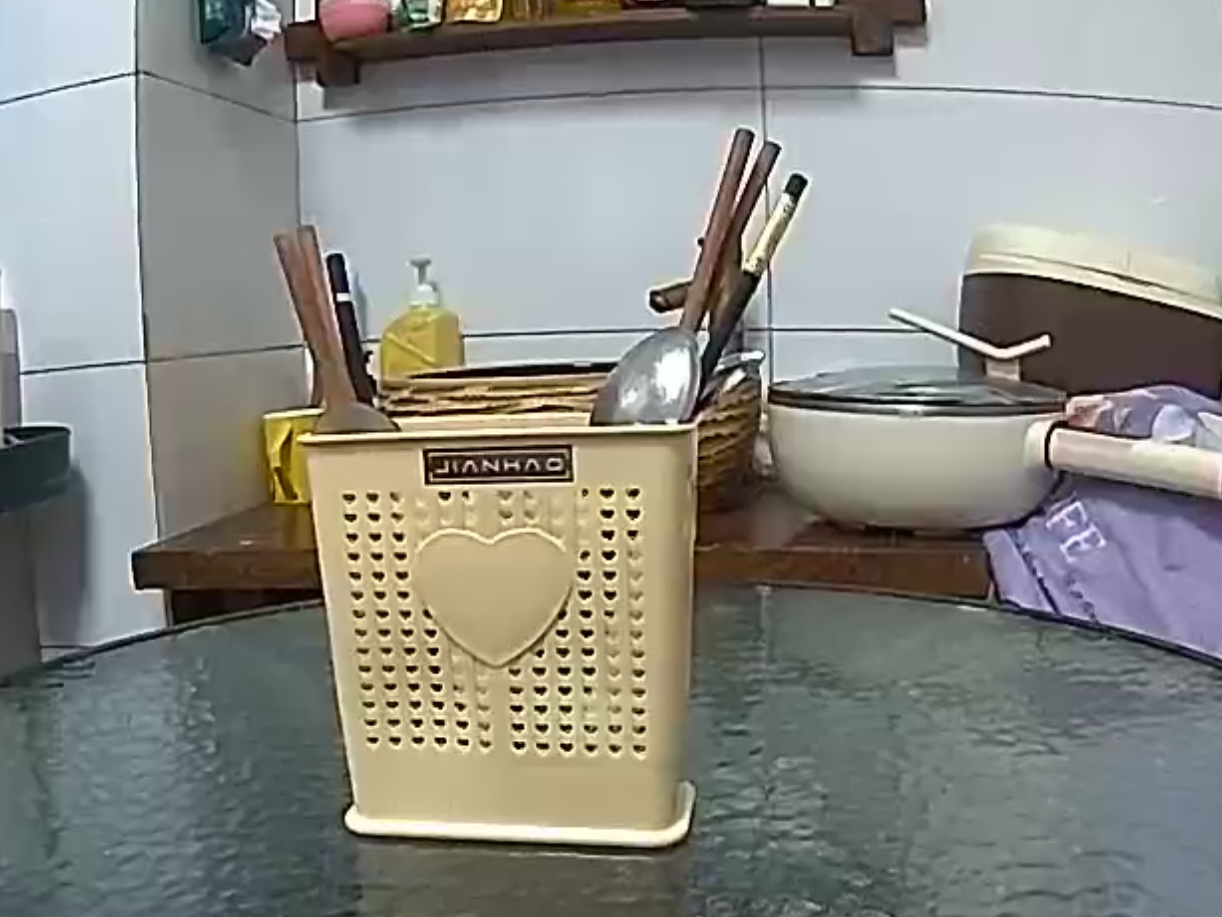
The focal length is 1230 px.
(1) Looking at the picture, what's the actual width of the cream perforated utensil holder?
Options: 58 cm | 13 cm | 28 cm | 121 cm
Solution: 13 cm
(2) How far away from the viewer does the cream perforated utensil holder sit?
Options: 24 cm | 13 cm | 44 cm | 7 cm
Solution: 44 cm
